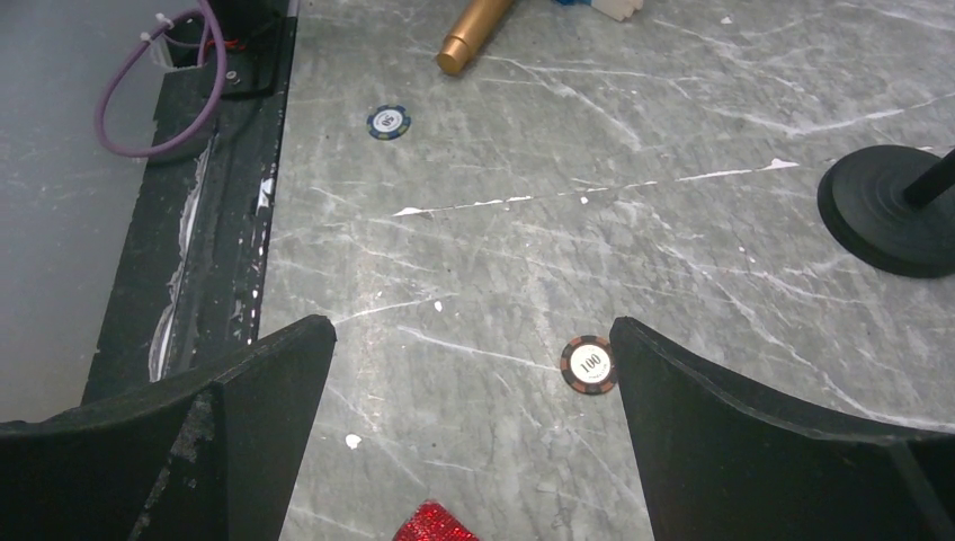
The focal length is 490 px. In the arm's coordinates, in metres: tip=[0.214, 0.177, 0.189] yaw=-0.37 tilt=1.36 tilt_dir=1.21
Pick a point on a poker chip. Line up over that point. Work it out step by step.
Poker chip: pixel (588, 369)
Spot straight below the gripper: (497, 434)
Offset right in the image ≈ 0.061 m
Offset up in the image ≈ 0.041 m
Image right, in the arm's axes = (cos(yaw), sin(yaw)) = (cos(-0.37), sin(-0.37)) = (0.932, -0.362)
Image up, in the arm's axes = (-sin(yaw), cos(yaw)) = (0.362, 0.932)
Move = offset right * image right + offset up * image up = 0.061 * (0.932, -0.362) + 0.041 * (0.362, 0.932) = (0.072, 0.016) m
New position = tip + move = (0.214, 0.177) + (0.072, 0.016) = (0.286, 0.193) m
Length of the move = sqrt(0.072^2 + 0.016^2) = 0.074 m
Lined up before the move (within 0.02 m)? 0.074 >= 0.02, so no
